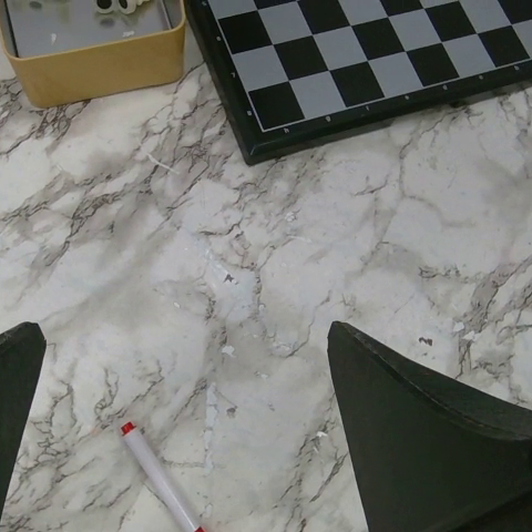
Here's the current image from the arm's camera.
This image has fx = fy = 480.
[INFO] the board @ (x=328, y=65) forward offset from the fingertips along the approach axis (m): 0.253
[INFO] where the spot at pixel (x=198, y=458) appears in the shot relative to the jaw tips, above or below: below
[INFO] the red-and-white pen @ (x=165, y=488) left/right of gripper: left
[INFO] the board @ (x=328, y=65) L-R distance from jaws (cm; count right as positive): +9.7
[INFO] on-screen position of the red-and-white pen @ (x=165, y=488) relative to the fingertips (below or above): below
